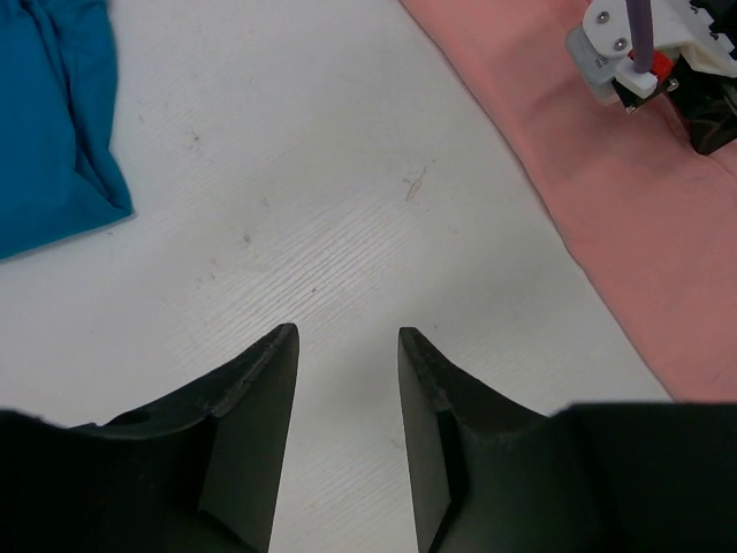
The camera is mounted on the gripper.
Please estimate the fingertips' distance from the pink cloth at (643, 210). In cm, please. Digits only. 29.0
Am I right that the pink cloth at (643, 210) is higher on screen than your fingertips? yes
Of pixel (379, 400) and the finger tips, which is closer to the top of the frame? the finger tips
